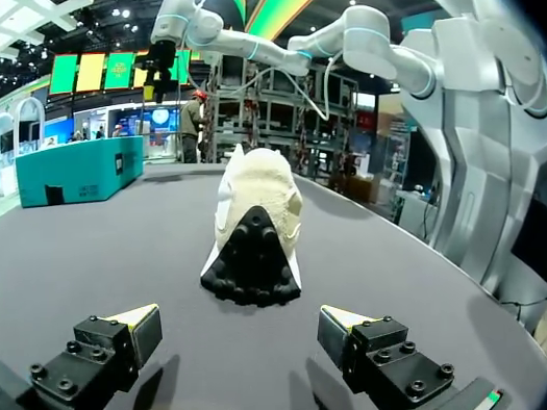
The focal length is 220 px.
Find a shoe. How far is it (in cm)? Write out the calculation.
Pixel: (251, 267)
Edges: (248, 303), (270, 149)
Apparent size = sqrt((270 - 248)**2 + (303 - 149)**2) = 156 px
True size ~ 12.5 cm
Depth = focal length * true size / apparent size = 220 * 12.5 / 156 = 17.6 cm
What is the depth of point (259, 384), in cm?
11.2
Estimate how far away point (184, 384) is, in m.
0.106
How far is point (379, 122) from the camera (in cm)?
323.5
